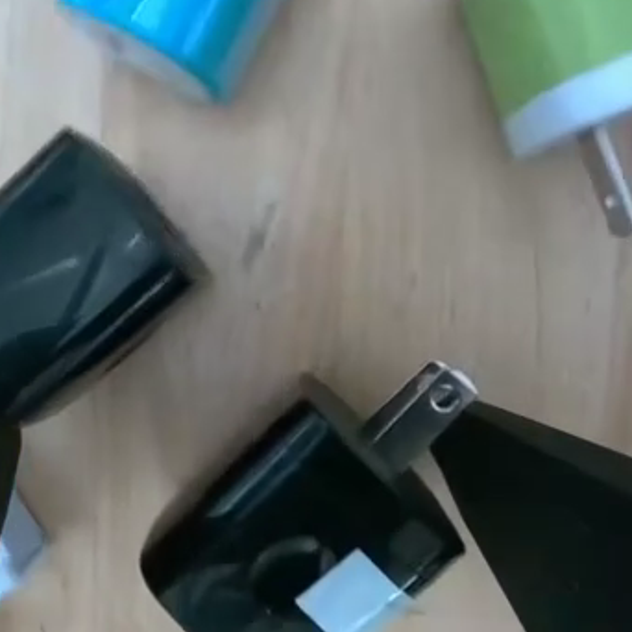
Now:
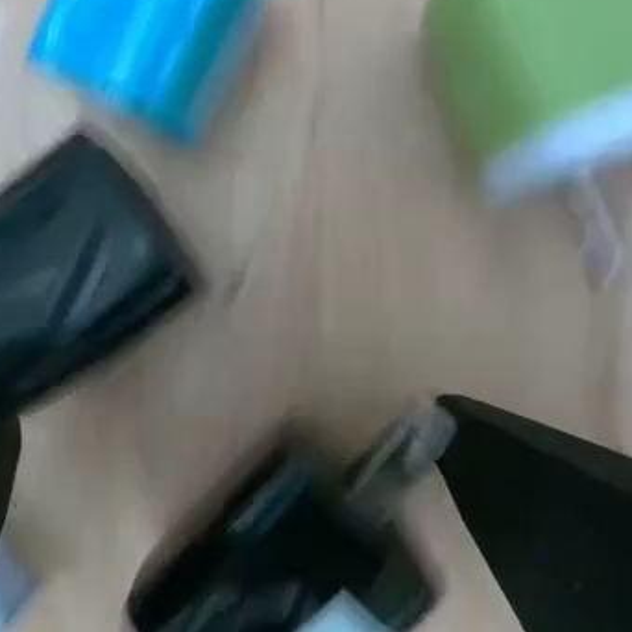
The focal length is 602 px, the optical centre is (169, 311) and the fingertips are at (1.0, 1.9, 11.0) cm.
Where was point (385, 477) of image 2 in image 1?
[406, 426]
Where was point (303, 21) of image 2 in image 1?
out of view
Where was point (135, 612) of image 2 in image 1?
[147, 567]
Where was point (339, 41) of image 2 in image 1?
out of view
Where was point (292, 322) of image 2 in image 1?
[314, 278]
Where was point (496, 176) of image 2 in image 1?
[517, 136]
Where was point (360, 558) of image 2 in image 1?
[375, 512]
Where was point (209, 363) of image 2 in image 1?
[229, 320]
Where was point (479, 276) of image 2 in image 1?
[502, 231]
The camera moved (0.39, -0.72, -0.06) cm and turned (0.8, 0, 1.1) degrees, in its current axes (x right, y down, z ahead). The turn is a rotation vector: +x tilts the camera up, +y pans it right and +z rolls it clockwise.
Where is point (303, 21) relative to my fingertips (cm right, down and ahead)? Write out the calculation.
In image 1: out of view, so can't triangulate
Estimated depth ≈ 11.3 cm
Right of the camera = (x - centre x) · depth / focal length = (303 - 169) · 11.3 / 602 = 2.5 cm
Down from the camera = (y - centre y) · depth / focal length = (21 - 311) · 11.3 / 602 = -5.4 cm
From the fingertips = (right, down, depth) - fingertips = (2.5, -5.4, 11.3) - (1.0, 1.9, 11.0) = (1.5, -7.3, 0.3) cm
Would the fingertips close on that exact spot? no
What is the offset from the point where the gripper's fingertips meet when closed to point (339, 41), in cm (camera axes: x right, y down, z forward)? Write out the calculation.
In image 1: out of view, so can't triangulate
Estimated depth ≈ 11.2 cm
Right of the camera = (x - centre x) · depth / focal length = (339 - 169) · 11.2 / 602 = 3.2 cm
Down from the camera = (y - centre y) · depth / focal length = (41 - 311) · 11.2 / 602 = -5.0 cm
From the fingertips = (right, down, depth) - fingertips = (3.2, -5.0, 11.2) - (1.0, 1.9, 11.0) = (2.2, -6.9, 0.2) cm
Would the fingertips close on that exact spot? no
